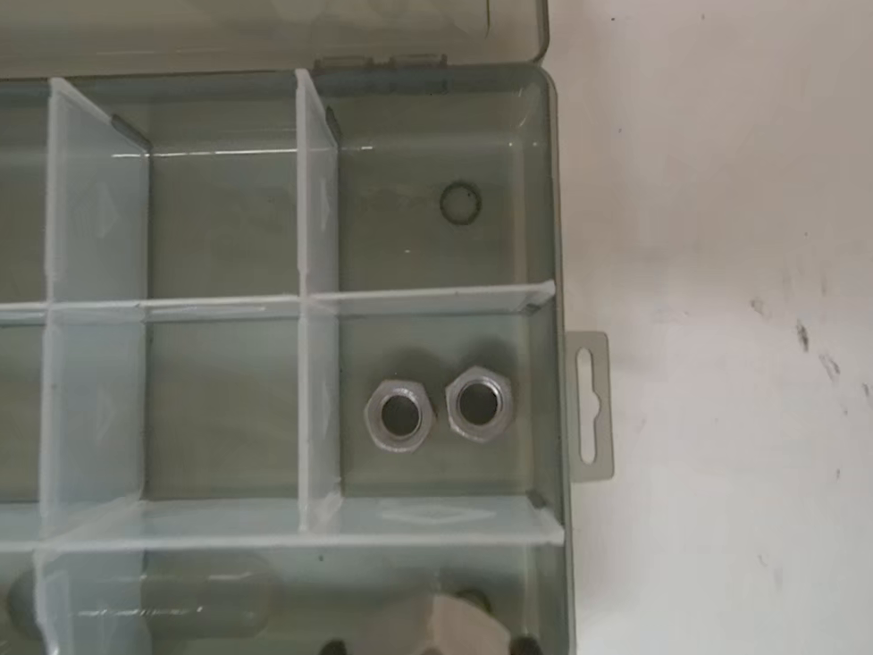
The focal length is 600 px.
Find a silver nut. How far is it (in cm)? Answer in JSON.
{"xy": [479, 397], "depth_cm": 21.6}
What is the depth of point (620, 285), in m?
0.226
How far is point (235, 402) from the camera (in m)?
0.222
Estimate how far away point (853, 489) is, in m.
0.219
